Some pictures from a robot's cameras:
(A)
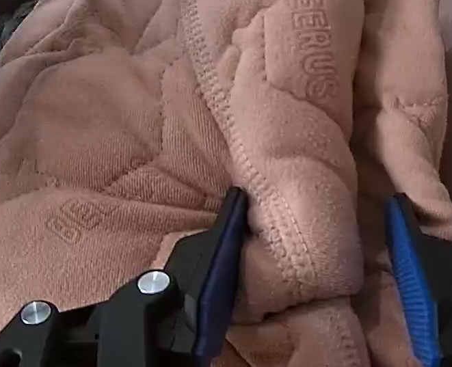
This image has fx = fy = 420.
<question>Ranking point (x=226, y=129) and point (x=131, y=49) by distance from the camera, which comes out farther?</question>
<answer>The farther one is point (x=131, y=49).</answer>
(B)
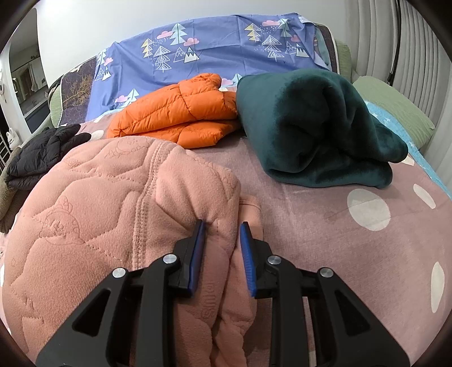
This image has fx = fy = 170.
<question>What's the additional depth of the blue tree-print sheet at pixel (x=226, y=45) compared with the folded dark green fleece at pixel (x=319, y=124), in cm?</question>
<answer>by 54.0 centimetres</answer>
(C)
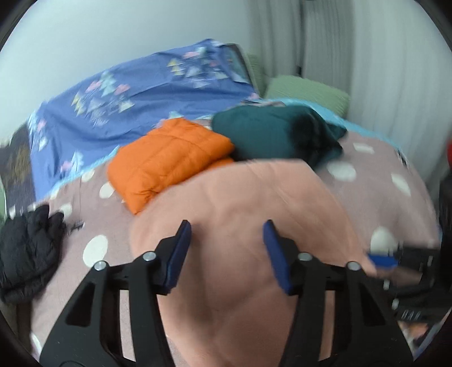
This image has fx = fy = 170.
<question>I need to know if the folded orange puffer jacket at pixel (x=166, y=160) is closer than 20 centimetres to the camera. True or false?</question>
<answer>False</answer>
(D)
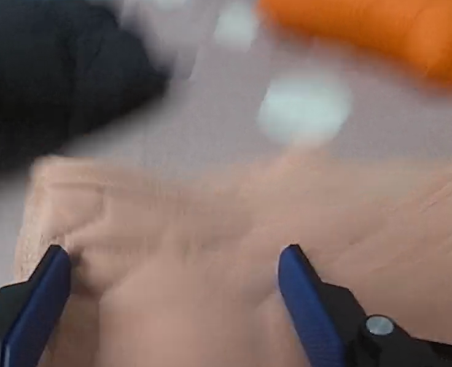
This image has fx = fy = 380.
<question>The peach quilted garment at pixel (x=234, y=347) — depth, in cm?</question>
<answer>11.4 centimetres, roughly.</answer>
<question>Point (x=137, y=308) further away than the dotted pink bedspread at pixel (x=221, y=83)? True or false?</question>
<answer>False</answer>
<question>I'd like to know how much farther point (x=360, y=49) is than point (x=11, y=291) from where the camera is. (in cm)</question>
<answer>27.5 centimetres more distance.</answer>
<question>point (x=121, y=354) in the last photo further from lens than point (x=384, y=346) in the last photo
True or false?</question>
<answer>True</answer>
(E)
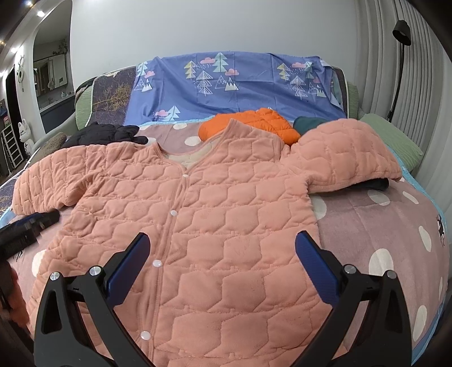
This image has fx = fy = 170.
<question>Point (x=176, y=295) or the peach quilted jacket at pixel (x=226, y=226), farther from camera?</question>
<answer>The peach quilted jacket at pixel (x=226, y=226) is deeper.</answer>
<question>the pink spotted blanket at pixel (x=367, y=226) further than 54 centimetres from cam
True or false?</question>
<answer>False</answer>
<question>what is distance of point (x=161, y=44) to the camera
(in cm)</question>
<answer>Point (x=161, y=44) sits about 91.1 centimetres away.</answer>
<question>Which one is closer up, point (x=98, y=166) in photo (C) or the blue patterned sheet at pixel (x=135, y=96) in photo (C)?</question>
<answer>The nearer one is point (x=98, y=166) in photo (C).</answer>
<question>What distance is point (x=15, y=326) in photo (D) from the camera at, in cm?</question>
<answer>Around 7.3 centimetres.</answer>
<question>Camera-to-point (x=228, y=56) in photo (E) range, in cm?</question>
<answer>Close to 89.5 centimetres.</answer>
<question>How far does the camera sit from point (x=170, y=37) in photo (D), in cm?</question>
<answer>The camera is 52.1 centimetres from point (x=170, y=37) in photo (D).</answer>
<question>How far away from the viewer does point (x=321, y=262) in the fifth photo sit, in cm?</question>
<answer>The depth is 7.4 centimetres.</answer>
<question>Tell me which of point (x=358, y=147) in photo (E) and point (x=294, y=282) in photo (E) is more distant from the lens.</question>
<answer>Point (x=358, y=147) in photo (E) is the farther one.</answer>
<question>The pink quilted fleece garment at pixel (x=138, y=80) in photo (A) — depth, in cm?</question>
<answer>About 14.0 centimetres from the camera.</answer>
